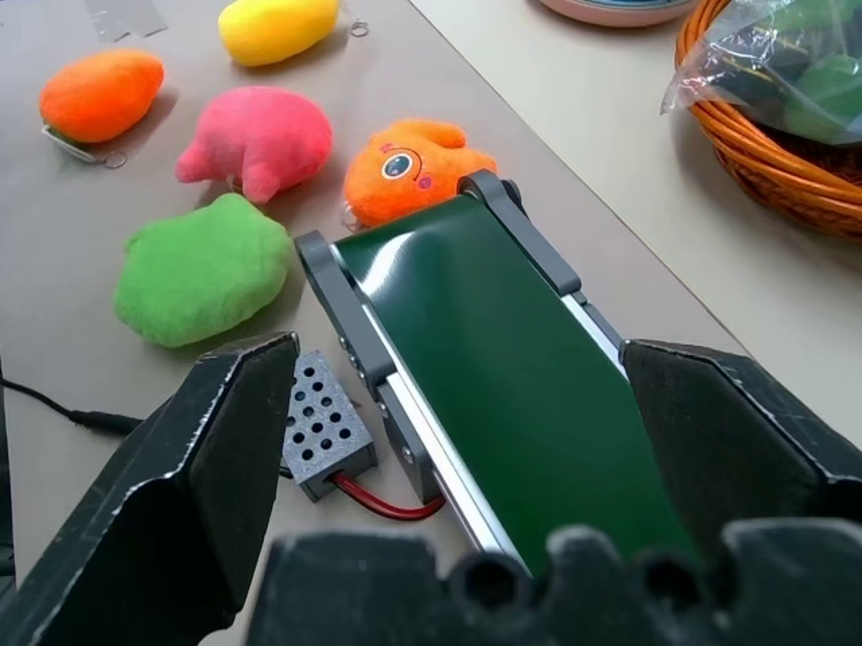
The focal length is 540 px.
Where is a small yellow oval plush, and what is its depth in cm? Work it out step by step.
Location: (276, 28)
Edge pixels: (220, 33), (330, 33)
Size in the image = 330 - 220 = 110 px
Real size ≈ 9.0 cm
Depth = focal length · real size / size in the image = 540 · 9.0 / 110 = 44.2 cm
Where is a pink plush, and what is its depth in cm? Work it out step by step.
Location: (257, 139)
Edge pixels: (196, 125), (326, 162)
Size in the image = √((326 - 196)² + (162 - 125)²) = 135 px
Real size ≈ 8.8 cm
Depth = focal length · real size / size in the image = 540 · 8.8 / 135 = 35.2 cm
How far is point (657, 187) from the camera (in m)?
0.376
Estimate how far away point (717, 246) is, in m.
0.344
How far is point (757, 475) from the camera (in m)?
0.066
